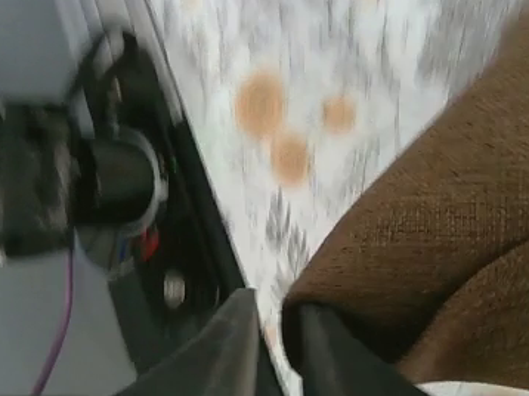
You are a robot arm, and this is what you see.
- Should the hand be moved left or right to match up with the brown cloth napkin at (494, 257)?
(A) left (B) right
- B
